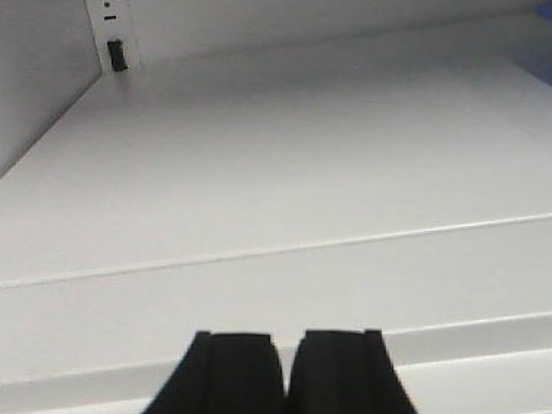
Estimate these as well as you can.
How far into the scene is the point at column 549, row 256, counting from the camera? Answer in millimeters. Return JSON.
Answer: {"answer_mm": 209}
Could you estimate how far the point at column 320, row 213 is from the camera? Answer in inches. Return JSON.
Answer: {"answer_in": 10.2}
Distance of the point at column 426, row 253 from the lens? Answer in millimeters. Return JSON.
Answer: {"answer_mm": 221}
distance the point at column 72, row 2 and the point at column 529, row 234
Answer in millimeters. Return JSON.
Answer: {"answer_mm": 390}
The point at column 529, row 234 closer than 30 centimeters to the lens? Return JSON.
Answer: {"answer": true}
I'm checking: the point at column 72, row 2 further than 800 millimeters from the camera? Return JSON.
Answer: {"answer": false}
